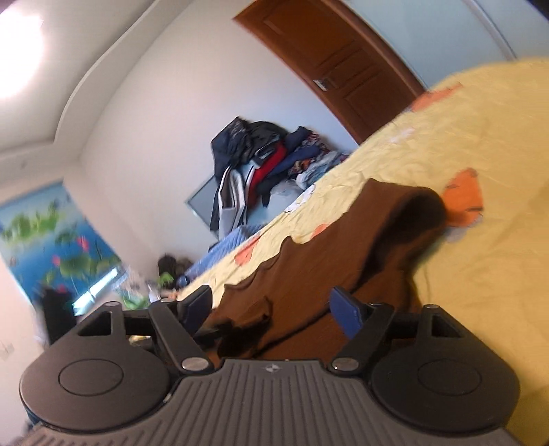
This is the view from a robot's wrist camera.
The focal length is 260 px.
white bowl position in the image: white bowl not found
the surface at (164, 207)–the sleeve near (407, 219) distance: 2.8 m
